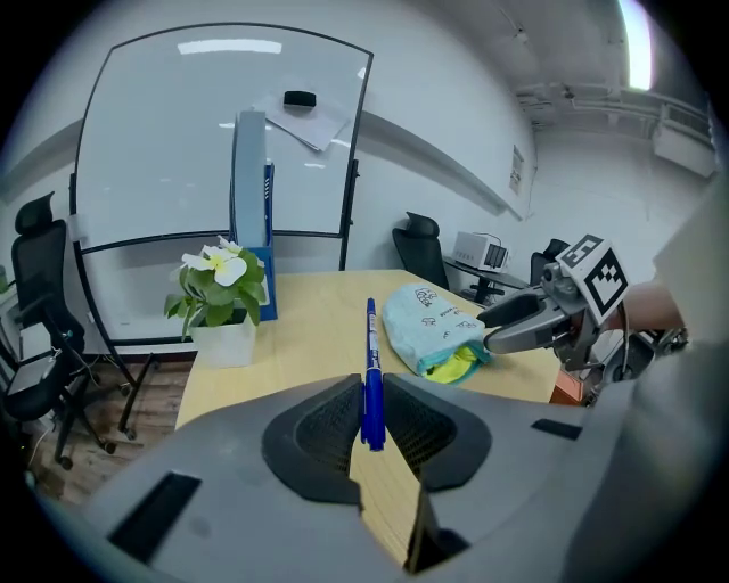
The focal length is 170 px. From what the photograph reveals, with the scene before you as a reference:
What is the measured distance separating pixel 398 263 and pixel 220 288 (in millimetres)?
1257

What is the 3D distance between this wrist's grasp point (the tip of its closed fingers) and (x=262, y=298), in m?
0.130

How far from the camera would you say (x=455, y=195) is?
1.293m

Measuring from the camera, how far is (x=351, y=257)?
1.094 metres

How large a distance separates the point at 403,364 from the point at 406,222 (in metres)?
1.154

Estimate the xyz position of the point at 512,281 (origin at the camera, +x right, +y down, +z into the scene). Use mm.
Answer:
(1048, -69, 1028)

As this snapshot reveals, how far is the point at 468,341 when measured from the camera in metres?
0.178

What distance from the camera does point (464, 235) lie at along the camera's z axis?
120.4 centimetres

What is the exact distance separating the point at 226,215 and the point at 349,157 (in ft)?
1.642

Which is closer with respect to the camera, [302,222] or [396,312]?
[396,312]

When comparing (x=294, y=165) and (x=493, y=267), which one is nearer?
(x=294, y=165)

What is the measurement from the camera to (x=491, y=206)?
1.623 m

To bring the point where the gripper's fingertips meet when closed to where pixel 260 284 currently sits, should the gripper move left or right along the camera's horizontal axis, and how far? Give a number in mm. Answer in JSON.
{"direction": "left", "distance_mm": 116}

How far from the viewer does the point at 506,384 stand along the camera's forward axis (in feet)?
0.616

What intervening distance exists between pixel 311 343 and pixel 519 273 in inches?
119.72

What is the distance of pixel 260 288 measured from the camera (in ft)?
0.514

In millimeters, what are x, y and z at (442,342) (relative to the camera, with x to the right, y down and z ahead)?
(86, 58, 182)

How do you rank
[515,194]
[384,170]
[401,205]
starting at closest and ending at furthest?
[384,170], [401,205], [515,194]

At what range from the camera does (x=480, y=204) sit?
150.3cm

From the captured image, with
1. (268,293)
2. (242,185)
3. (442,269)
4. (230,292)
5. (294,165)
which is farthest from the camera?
(442,269)

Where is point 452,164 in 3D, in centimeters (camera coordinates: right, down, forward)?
(64.6, -95.6, 104.3)

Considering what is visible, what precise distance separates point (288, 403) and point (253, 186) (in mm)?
267

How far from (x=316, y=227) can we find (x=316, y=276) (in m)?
0.241

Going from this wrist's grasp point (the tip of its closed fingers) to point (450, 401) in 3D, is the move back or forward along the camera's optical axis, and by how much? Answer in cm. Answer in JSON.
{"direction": "back", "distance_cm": 4.4}

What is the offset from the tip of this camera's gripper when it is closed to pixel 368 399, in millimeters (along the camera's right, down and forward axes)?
(-7, 17, -8)

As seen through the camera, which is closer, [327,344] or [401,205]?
[327,344]

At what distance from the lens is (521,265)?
81.43 inches
